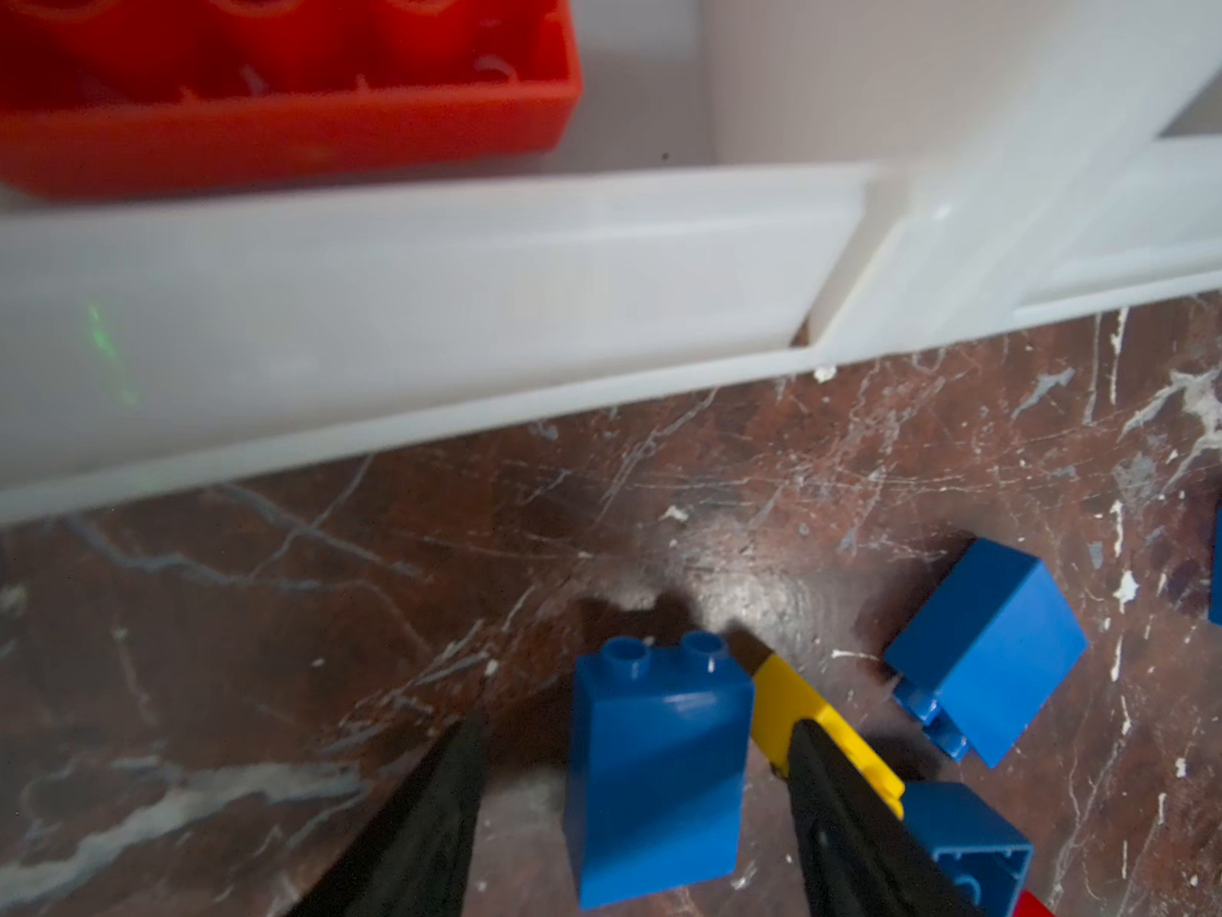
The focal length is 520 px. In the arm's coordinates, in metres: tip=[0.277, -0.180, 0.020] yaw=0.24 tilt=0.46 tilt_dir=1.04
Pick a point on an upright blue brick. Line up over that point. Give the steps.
Upright blue brick: at (659, 762)
Where the gripper would land: (633, 747)
Offset right in the image ≈ 0.003 m
Offset up in the image ≈ -0.001 m
Image right, in the arm's axes = (cos(yaw), sin(yaw)) = (cos(0.24), sin(0.24)) = (0.971, 0.238)
Image up, in the arm's axes = (-sin(yaw), cos(yaw)) = (-0.238, 0.971)
Move = offset right · image right + offset up · image up = 0.003 · (0.971, 0.238) + (-0.001) · (-0.238, 0.971) = (0.003, 0.000) m
Goal = tip + move = (0.277, -0.180) + (0.003, 0.000) = (0.280, -0.180) m
Distance to move = √(0.003² + 0.000²) = 0.003 m
Lined up before the move (within 0.02 m)? 0.003 < 0.02, so yes
